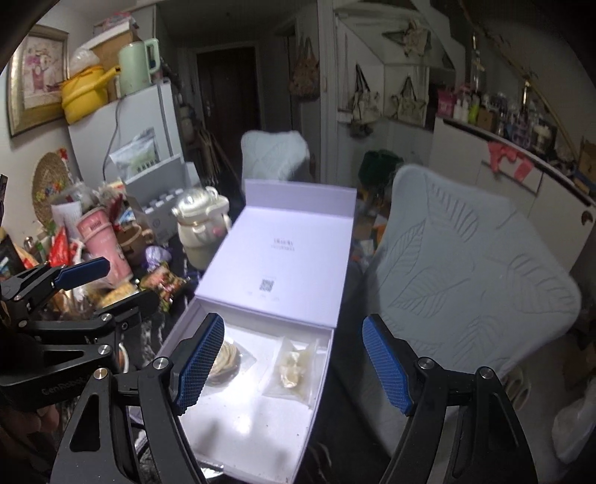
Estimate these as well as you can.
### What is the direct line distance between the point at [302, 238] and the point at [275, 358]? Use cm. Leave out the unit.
20.5

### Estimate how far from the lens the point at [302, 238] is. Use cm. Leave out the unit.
39.8

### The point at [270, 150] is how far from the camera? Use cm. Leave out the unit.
63.5

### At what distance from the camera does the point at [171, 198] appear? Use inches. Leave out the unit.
21.0

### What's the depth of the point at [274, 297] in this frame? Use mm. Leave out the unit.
325

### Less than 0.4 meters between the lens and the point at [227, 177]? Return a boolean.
False

